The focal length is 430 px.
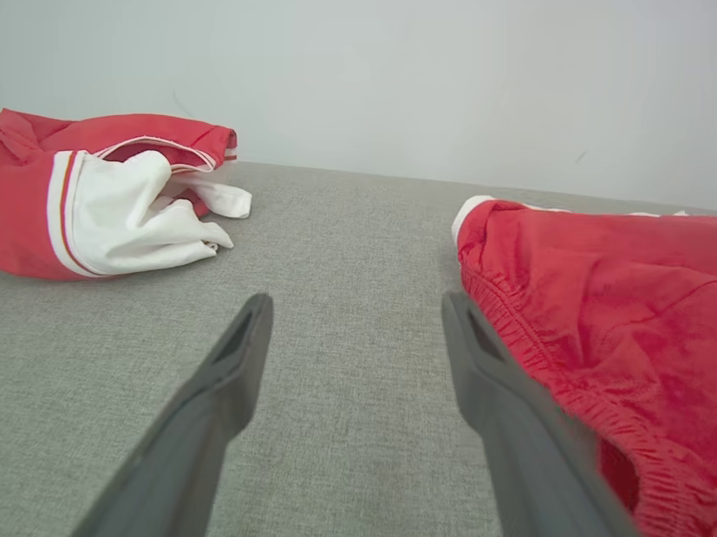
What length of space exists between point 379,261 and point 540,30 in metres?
0.439

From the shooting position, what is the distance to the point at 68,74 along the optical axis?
24.82 inches

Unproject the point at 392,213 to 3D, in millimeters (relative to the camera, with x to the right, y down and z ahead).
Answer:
(29, -48, 375)

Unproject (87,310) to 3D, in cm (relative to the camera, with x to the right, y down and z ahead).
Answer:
(-17.0, 2.6, 25.8)

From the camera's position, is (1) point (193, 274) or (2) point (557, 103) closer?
(1) point (193, 274)

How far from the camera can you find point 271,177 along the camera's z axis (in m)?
0.439

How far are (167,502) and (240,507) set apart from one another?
132 mm

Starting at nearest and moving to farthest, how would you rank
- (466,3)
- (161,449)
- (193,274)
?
(161,449) < (193,274) < (466,3)

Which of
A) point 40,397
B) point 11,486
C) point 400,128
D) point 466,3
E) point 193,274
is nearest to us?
point 11,486

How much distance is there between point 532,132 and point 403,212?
0.341 meters

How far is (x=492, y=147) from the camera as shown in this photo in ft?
2.048

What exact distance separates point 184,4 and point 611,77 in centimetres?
57.5

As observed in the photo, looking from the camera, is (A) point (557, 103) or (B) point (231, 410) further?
(A) point (557, 103)

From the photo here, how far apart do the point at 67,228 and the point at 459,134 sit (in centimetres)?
51.5

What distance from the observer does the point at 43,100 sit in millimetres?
654

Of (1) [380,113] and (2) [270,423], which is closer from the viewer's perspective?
(2) [270,423]

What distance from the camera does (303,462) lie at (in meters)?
0.186

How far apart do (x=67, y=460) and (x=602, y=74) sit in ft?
2.243

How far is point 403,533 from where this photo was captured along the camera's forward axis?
0.165m

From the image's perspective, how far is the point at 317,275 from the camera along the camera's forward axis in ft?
0.946

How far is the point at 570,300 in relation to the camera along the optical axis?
0.218 meters

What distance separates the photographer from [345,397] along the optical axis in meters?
0.212

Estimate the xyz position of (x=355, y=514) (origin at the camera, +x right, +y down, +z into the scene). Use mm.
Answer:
(-2, 103, 170)
